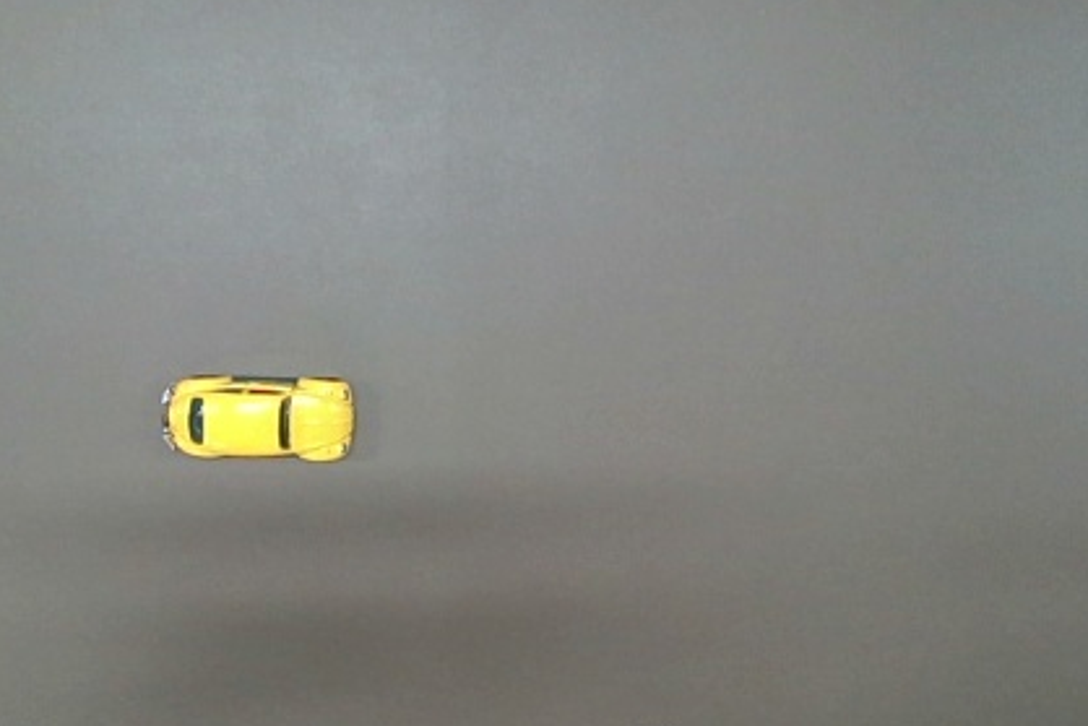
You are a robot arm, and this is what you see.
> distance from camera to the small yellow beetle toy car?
approximately 0.567 m
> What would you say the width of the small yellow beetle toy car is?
approximately 0.047 m
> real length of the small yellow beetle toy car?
approximately 0.108 m
